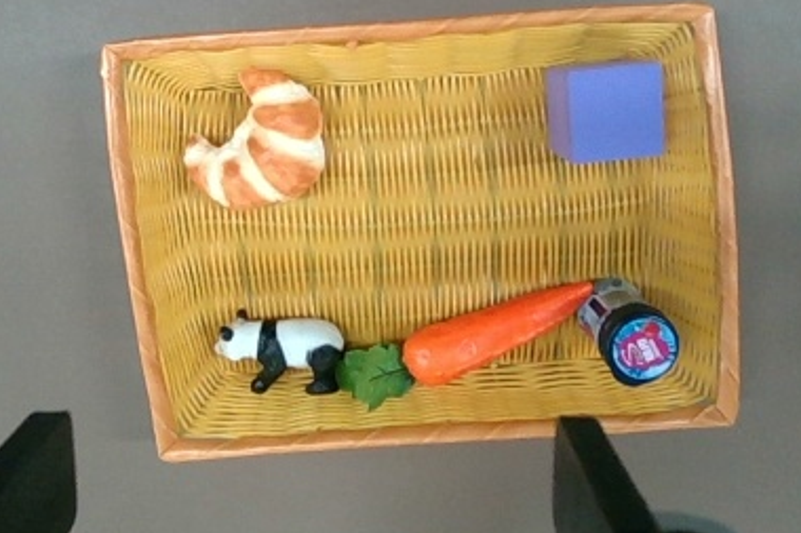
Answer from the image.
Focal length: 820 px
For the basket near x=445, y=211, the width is 27.7 cm.
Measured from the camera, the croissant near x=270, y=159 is 53.8 cm away.
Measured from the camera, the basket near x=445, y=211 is 59.2 cm away.
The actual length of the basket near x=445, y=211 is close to 39.5 cm.
